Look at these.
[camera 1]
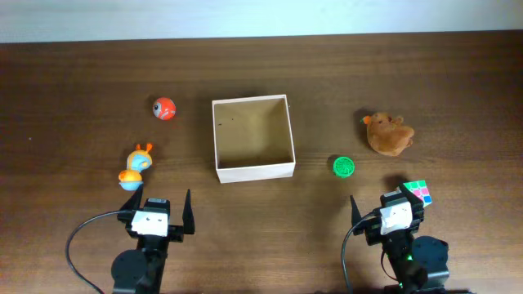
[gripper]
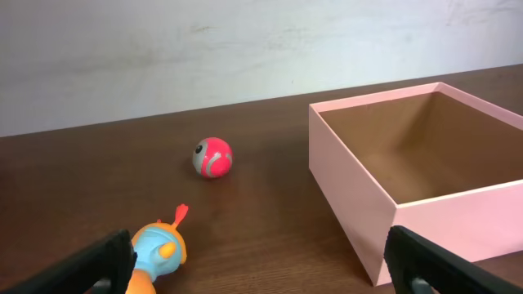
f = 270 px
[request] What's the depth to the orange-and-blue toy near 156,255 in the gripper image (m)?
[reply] 0.245
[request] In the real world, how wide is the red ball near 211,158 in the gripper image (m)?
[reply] 0.058
